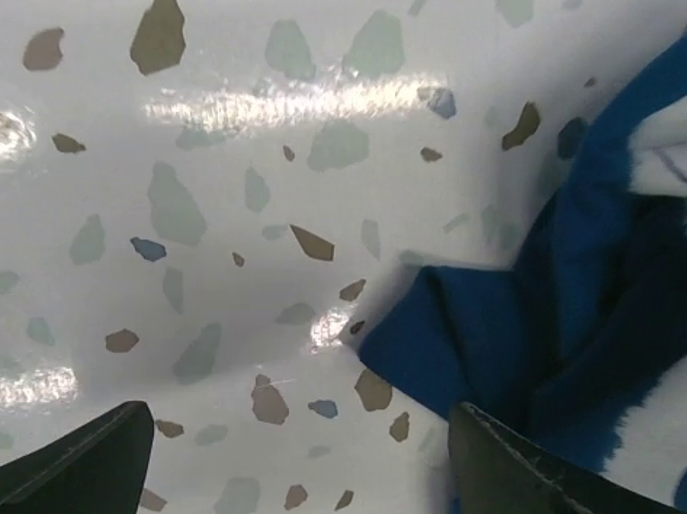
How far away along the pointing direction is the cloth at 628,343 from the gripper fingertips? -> ~1.4 in.
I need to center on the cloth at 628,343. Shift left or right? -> Right.
